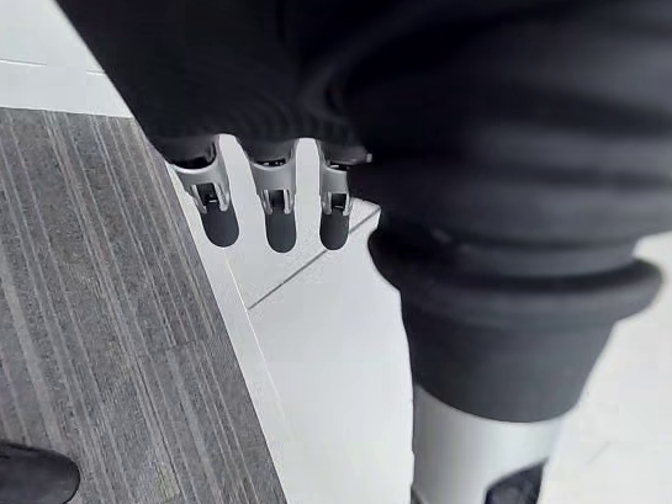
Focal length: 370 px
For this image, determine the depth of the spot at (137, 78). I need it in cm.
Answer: Roughly 7.5cm from the viewpoint.
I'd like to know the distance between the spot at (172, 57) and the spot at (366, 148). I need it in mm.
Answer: Roughly 37mm in a straight line.
